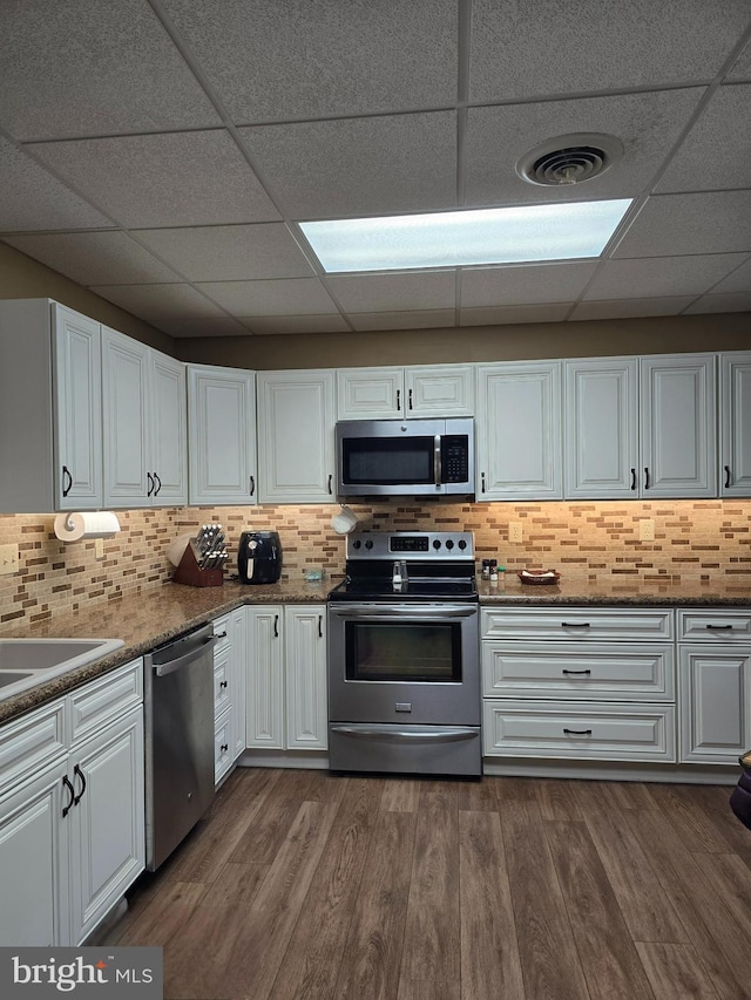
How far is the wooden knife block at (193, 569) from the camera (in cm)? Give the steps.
Opposite edges: (172, 574), (224, 574)
Real size ~ 29.2 cm
Size in the image = 224 - 172 = 52 px
Focal length ~ 640 px
Distance = focal length * real size / size in the image = 640 * 29.2 / 52 = 359.4 cm
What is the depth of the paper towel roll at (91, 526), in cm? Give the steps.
Opposite edges: (53, 530), (119, 522)
Real size ~ 27.8 cm
Size in the image = sqrt((119 - 53)**2 + (530 - 522)**2) = 66 px
Distance = focal length * real size / size in the image = 640 * 27.8 / 66 = 269.6 cm
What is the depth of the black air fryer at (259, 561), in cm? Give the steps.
Opposite edges: (259, 530), (259, 585)
Real size ~ 31.3 cm
Size in the image = 585 - 530 = 55 px
Distance = focal length * real size / size in the image = 640 * 31.3 / 55 = 364.2 cm
